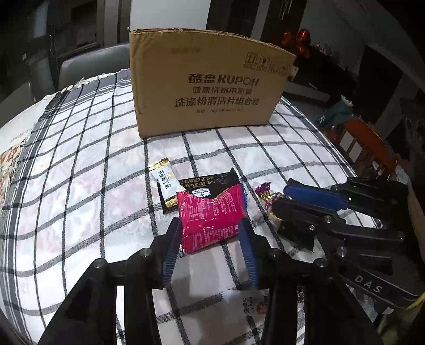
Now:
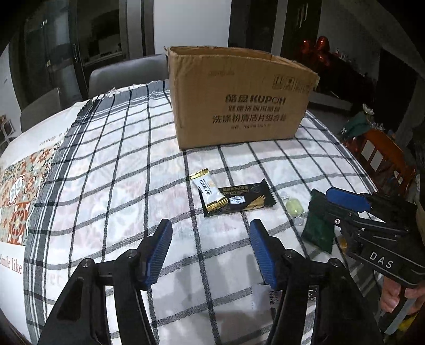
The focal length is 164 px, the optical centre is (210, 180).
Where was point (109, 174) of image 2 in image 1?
[67, 169]
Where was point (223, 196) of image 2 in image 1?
[184, 189]
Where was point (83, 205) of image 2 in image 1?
[43, 205]
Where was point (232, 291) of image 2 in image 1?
[200, 298]
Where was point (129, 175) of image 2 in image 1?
[87, 169]
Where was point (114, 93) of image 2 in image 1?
[83, 84]
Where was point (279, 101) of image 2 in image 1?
[251, 83]
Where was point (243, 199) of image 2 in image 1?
[208, 192]
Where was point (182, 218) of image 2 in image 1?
[139, 216]
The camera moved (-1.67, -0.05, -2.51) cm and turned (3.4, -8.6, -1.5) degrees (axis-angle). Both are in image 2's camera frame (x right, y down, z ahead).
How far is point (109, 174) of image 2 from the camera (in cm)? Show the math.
Same point in image 1: (67, 169)
Lens distortion: too large to triangulate
Estimated depth ~ 22.2 cm
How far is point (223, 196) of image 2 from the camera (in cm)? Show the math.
Same point in image 1: (184, 189)
Lens distortion: small
Without the rotation = (184, 189) rotated by (-3.4, 8.6, 1.5) degrees = (208, 198)
Disparity in x = 208 - 223 = -15 px
Pixels from centre = 208 - 210 = -2 px
Depth = (focal length * move right - pixels from centre * move ahead) / disparity = (164 * (-1.67) - (-2) * (-2.51)) / (-15) = (-273.88 - 5.02) / (-15) = -278.9 / (-15) = 18.6 cm
